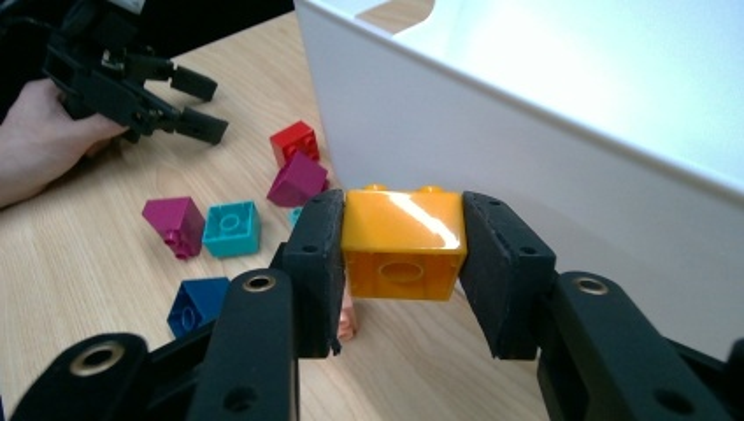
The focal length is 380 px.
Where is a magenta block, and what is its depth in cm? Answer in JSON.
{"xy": [174, 216], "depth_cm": 25.3}
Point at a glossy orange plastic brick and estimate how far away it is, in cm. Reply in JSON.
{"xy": [404, 244], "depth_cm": 9.7}
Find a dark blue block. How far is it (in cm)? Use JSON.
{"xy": [197, 302], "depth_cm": 20.8}
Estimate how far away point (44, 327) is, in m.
0.24
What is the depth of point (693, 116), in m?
0.23
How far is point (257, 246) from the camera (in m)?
0.26
